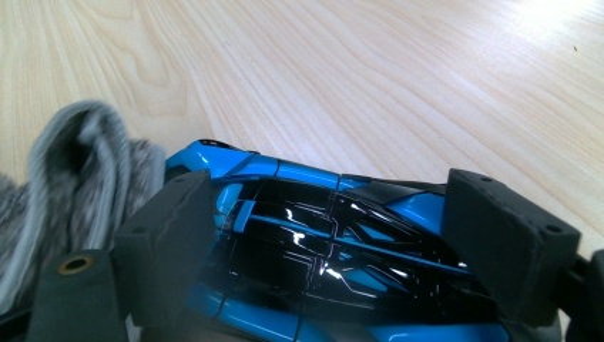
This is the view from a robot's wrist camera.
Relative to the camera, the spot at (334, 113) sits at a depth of 0.167 m.
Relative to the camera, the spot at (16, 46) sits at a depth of 0.233 m.
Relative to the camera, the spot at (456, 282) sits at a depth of 0.087 m.
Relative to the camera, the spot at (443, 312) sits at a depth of 0.087 m.
